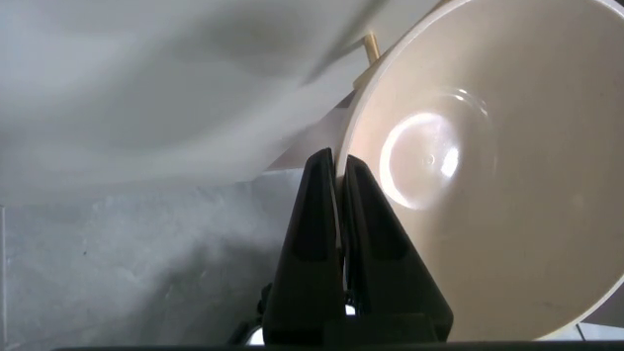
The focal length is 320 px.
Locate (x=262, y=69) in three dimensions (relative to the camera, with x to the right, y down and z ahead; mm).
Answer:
(-36, -78, 239)

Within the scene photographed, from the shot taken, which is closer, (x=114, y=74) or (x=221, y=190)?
(x=114, y=74)

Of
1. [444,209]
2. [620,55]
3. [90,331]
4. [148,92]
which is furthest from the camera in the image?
[90,331]

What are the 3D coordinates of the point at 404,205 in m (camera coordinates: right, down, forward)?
(0.048, 0.015, 0.168)

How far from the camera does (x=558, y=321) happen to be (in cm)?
13.8

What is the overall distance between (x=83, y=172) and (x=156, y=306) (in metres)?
0.343

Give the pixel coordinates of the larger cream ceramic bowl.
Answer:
[491,166]

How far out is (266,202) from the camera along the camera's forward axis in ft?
2.494

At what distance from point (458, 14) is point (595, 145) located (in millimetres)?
92

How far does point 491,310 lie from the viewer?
0.149 m

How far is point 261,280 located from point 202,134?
473 millimetres

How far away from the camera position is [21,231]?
536 millimetres

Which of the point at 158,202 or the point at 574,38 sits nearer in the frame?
the point at 574,38

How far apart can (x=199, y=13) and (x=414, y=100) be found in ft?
0.399

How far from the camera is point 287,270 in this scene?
74mm

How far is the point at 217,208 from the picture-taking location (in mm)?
702

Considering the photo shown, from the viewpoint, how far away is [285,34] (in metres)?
0.204

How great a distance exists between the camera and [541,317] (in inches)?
5.58
